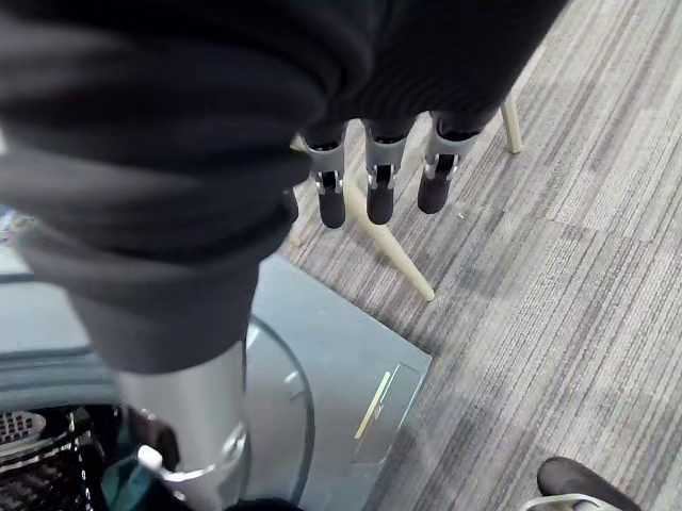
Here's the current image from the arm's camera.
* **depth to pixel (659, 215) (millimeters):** 487
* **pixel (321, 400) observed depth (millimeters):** 345
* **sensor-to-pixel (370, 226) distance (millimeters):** 436
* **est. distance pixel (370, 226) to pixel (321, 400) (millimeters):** 221
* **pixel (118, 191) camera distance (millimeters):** 46
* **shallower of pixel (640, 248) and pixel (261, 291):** pixel (261, 291)
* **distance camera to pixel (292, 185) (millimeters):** 64
